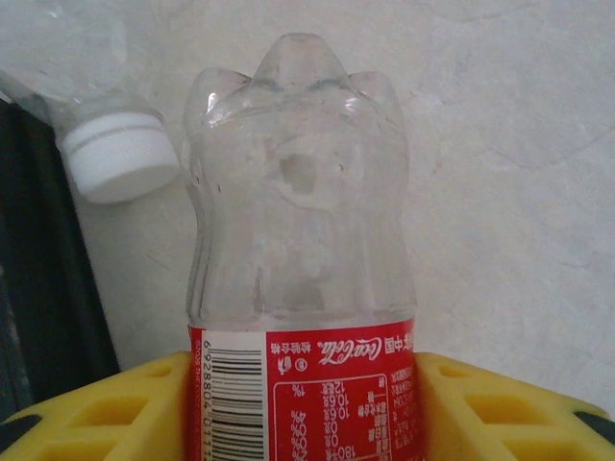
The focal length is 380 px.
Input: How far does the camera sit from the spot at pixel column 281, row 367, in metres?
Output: 0.069 metres
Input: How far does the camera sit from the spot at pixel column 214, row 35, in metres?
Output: 0.152 metres
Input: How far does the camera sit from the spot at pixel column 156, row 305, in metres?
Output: 0.132 metres
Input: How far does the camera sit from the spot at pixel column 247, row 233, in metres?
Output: 0.079 metres
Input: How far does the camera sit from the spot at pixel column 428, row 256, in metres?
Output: 0.137 metres
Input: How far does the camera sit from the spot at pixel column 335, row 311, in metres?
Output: 0.073 metres
